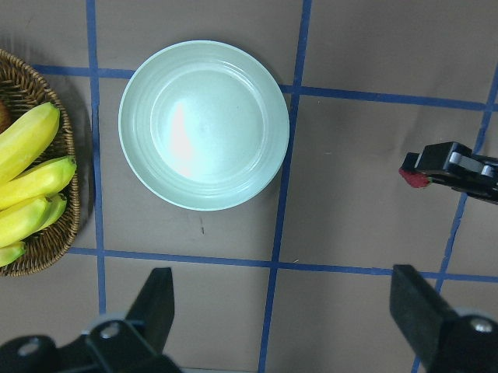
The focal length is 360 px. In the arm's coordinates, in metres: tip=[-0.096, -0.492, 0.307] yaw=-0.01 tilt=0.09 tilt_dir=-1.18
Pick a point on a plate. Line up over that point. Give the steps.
Plate: at (203, 123)
Spot straight below the gripper: (261, 147)
Gap right in the image: about -0.069 m
Gap up in the image: about 0.030 m
Image right, in the arm's axes = (cos(yaw), sin(yaw)) = (cos(-0.01), sin(-0.01)) = (1.000, -0.010)
Image up, in the arm's axes = (-sin(yaw), cos(yaw)) = (0.010, 1.000)
Move = gap right * image right + gap up * image up = -0.069 * (1.000, -0.010) + 0.030 * (0.010, 1.000) = (-0.069, 0.031) m
New position = tip + move = (-0.096, -0.492) + (-0.069, 0.031) = (-0.165, -0.461) m
Length of the move = sqrt((-0.069)^2 + 0.031^2) = 0.076 m
Lined up before moving (within 0.02 m)? 0.076 >= 0.02, so no
